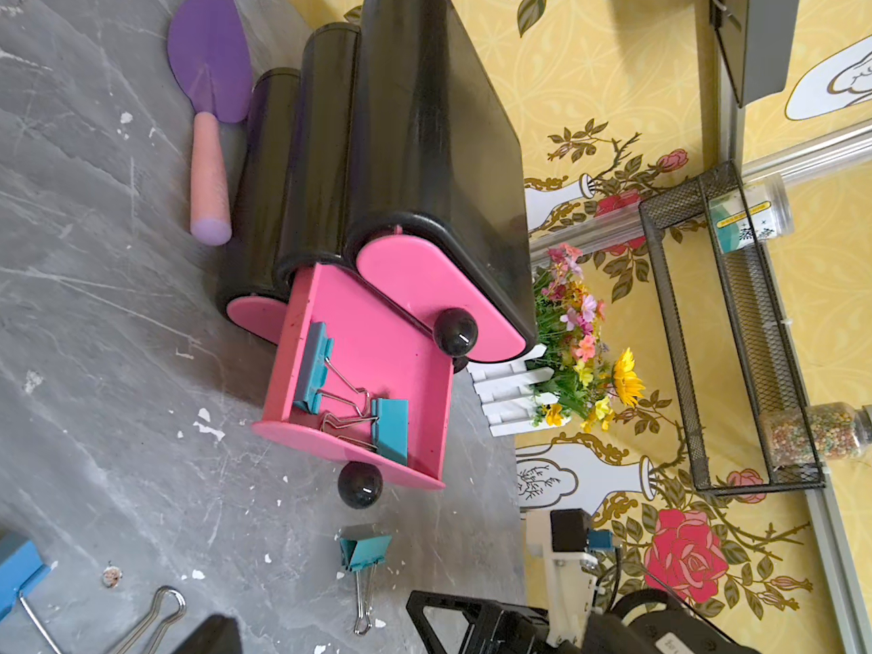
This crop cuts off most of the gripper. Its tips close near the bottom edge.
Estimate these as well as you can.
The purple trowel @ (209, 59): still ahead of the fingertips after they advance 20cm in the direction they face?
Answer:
yes
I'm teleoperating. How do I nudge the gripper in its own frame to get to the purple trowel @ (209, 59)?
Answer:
Shift 5.9in to the left, 5.5in up and 14.0in forward.
